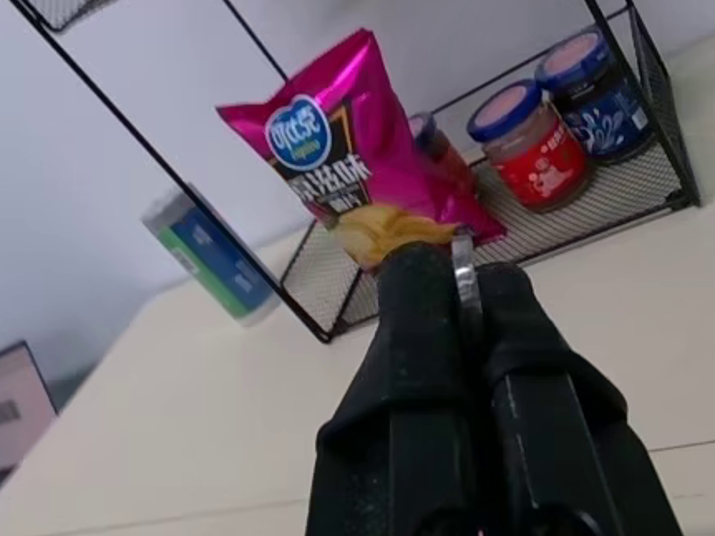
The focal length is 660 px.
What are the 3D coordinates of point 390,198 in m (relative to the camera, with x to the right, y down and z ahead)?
(0.024, -0.048, 0.448)

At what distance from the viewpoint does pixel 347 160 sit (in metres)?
0.43

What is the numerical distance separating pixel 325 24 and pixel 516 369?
571 mm

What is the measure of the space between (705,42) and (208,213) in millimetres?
403

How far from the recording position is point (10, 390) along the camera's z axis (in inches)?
43.58

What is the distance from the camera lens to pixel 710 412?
0.870 ft

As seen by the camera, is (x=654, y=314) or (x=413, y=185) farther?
(x=413, y=185)

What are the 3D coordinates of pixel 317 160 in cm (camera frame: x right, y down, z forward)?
(-2.6, -7.2, 44.1)

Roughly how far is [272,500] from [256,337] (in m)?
0.23

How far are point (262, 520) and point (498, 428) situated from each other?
0.37 meters

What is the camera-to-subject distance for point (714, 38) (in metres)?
0.49

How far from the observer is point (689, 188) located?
35.8 centimetres

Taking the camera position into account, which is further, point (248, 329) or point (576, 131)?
point (248, 329)

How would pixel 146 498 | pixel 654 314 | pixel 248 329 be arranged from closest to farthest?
pixel 654 314 → pixel 146 498 → pixel 248 329

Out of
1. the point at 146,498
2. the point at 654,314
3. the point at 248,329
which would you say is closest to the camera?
the point at 654,314

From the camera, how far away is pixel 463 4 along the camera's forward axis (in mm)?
539

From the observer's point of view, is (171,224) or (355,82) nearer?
(355,82)

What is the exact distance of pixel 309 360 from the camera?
0.52m

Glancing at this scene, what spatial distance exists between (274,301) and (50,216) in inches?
17.67

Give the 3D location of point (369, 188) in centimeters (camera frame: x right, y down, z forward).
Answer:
(0.9, -5.4, 44.3)

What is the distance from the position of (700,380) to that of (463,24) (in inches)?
14.84

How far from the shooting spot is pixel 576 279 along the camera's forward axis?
0.39 metres

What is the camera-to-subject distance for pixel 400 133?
0.44 metres
